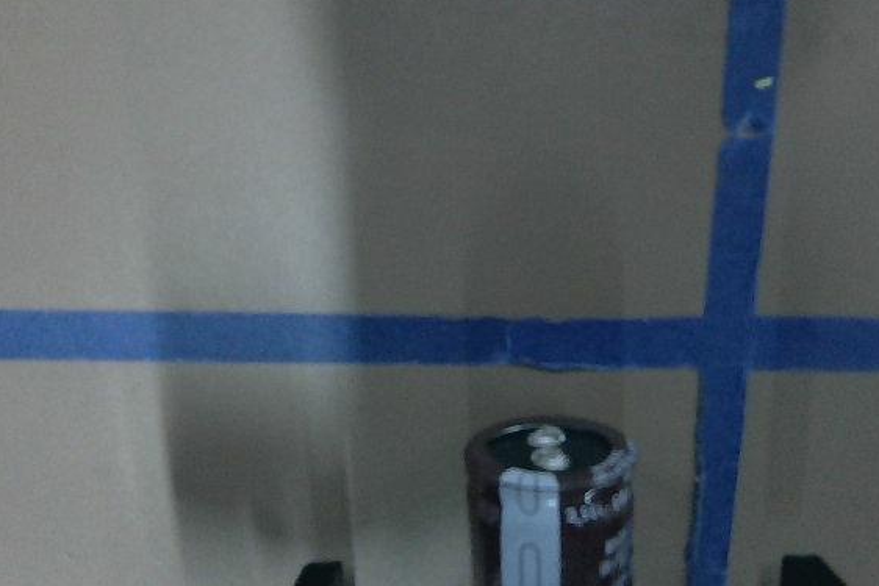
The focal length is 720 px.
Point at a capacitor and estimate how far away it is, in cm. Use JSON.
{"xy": [549, 478], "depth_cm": 13.0}
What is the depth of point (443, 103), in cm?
13.6
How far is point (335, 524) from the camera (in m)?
0.155
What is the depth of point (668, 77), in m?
0.135
